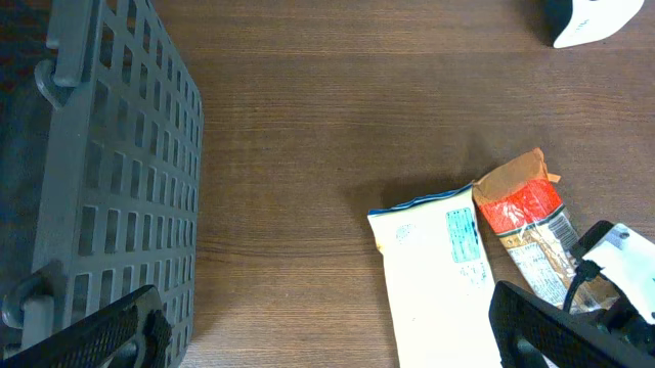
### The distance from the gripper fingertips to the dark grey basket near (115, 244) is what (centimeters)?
From the fingertips, the distance to the dark grey basket near (115, 244) comes to 18.4 centimeters.

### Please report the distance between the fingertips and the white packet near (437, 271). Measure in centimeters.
Measured from the fingertips, the white packet near (437, 271) is 31.5 centimeters away.

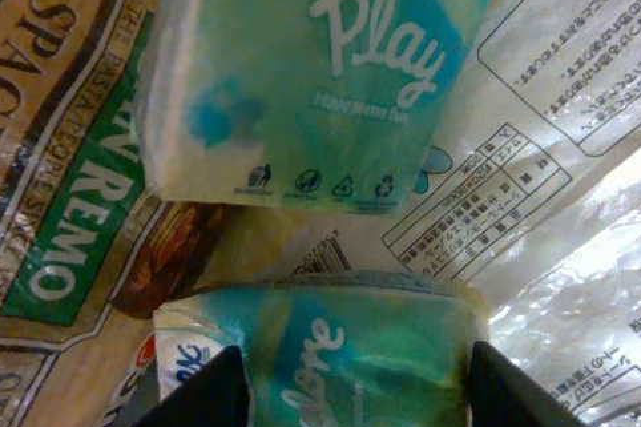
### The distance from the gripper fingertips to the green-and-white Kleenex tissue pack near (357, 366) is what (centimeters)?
From the fingertips, the distance to the green-and-white Kleenex tissue pack near (357, 366) comes to 1.5 centimeters.

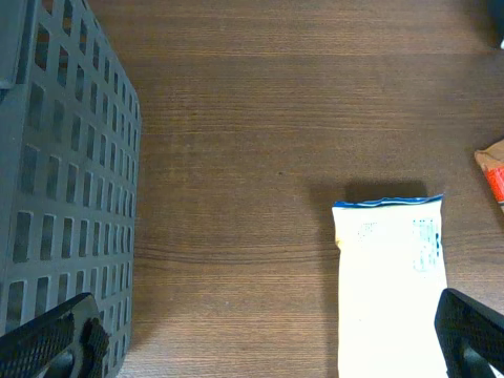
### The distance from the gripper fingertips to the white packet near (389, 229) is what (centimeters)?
From the fingertips, the distance to the white packet near (389, 229) comes to 31.6 centimeters.

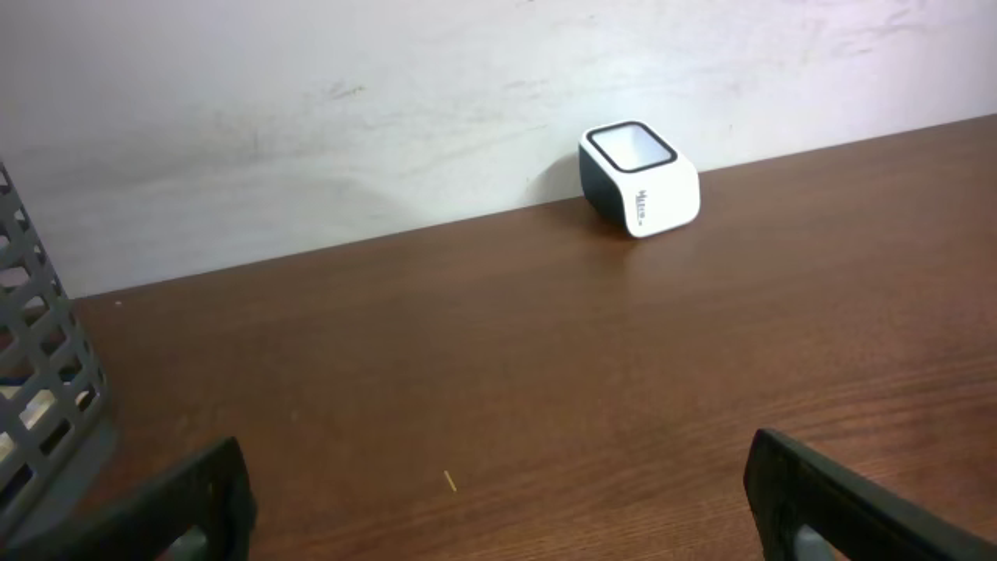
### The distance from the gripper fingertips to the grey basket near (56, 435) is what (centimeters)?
From the fingertips, the distance to the grey basket near (56, 435) comes to 39.1 centimeters.

